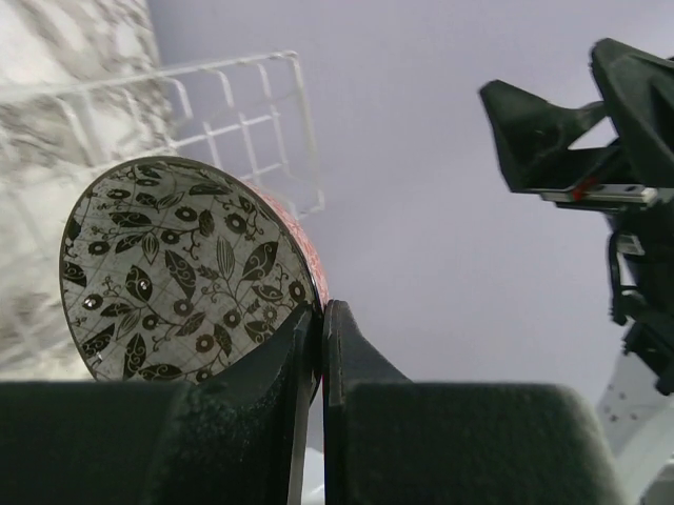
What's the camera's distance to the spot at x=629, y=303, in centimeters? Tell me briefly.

The spot at x=629, y=303 is at a depth of 32.0 cm.

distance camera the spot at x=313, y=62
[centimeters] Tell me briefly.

The spot at x=313, y=62 is at a depth of 57.8 cm.

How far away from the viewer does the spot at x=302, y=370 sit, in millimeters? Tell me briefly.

The spot at x=302, y=370 lies at roughly 84 mm from the camera.

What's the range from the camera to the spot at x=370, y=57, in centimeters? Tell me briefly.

The spot at x=370, y=57 lies at roughly 56.8 cm from the camera.

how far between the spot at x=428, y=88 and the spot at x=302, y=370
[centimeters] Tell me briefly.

The real-world distance between the spot at x=428, y=88 and the spot at x=302, y=370 is approximately 56.6 cm.

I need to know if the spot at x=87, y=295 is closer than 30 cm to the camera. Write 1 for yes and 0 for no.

1

